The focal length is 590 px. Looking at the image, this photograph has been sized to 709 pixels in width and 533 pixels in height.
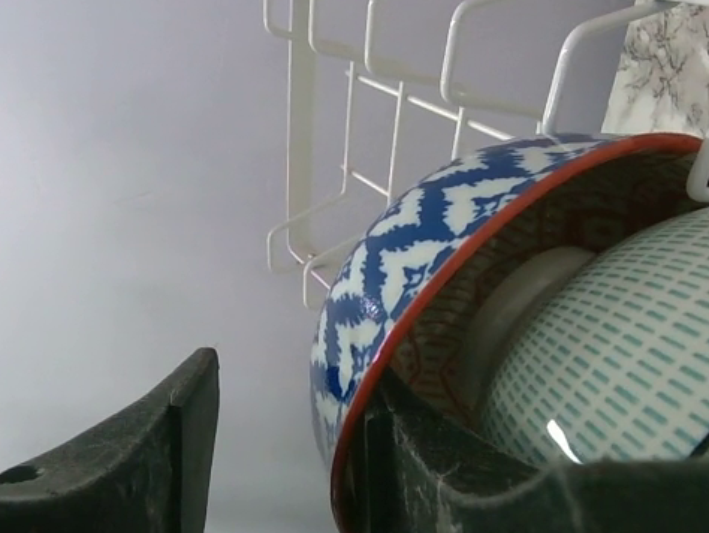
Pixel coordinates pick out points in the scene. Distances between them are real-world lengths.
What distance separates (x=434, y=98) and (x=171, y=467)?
18.19 inches

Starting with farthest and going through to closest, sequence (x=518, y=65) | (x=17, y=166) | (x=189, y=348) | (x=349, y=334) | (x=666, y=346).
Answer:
1. (x=189, y=348)
2. (x=17, y=166)
3. (x=518, y=65)
4. (x=349, y=334)
5. (x=666, y=346)

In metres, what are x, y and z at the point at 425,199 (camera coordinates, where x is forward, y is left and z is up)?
(0.115, -0.013, 0.013)

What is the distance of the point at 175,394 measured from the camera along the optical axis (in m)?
0.106

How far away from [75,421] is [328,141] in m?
0.480

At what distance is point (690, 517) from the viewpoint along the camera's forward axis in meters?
0.034

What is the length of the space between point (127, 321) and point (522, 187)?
0.605 m

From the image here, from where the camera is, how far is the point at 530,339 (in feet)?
0.359

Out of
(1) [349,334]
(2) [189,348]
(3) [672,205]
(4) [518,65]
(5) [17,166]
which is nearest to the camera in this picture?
(1) [349,334]

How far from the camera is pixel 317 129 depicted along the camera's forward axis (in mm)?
529

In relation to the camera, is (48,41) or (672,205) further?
(48,41)

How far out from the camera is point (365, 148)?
0.531m

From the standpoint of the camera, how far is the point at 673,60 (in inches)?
13.94

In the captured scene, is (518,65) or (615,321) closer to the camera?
(615,321)

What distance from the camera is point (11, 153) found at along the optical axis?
56.4 cm

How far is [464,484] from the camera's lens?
67 millimetres

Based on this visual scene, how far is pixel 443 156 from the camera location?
1.735 ft

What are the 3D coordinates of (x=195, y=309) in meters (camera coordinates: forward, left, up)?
(0.618, 0.171, -0.046)

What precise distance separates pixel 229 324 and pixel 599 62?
41.8 centimetres

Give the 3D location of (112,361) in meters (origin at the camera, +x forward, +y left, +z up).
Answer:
(0.660, 0.280, -0.110)

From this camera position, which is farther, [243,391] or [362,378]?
[243,391]

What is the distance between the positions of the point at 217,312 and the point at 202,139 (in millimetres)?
183

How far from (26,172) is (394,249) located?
57.8cm
